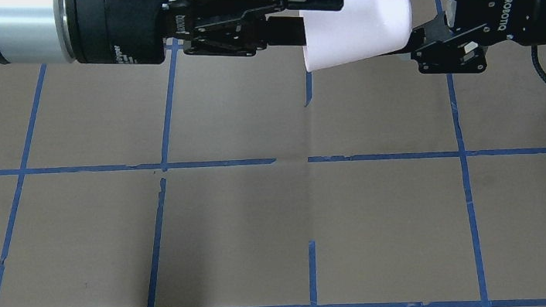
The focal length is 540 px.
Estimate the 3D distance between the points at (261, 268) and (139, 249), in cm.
19.5
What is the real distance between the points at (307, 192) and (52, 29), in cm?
56.6
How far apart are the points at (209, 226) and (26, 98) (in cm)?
42.4
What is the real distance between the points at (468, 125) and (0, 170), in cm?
78.6
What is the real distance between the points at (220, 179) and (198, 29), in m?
0.529
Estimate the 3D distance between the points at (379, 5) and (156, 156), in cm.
58.5
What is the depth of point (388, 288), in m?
0.793
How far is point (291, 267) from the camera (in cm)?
81.0
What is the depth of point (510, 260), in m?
0.799
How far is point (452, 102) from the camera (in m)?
0.911
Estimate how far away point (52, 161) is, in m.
0.907
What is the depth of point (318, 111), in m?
0.916
